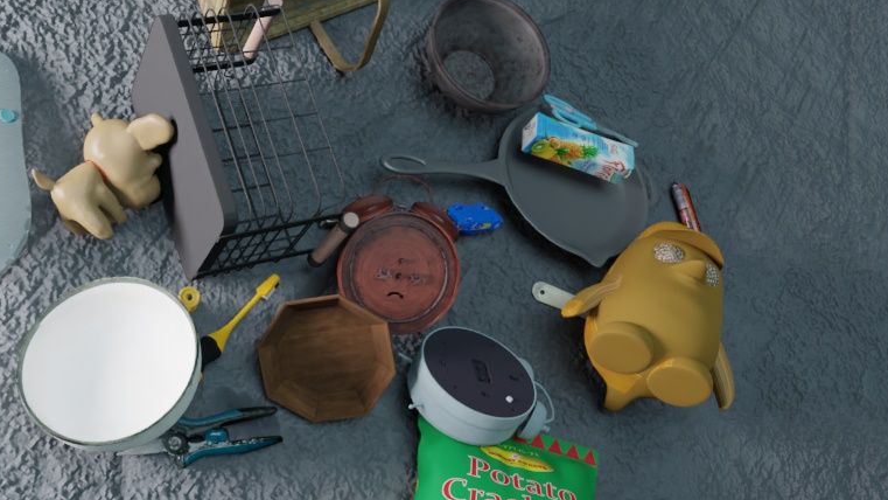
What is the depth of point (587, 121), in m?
1.22
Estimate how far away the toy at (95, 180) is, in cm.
97.7
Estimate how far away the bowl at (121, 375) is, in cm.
91.6
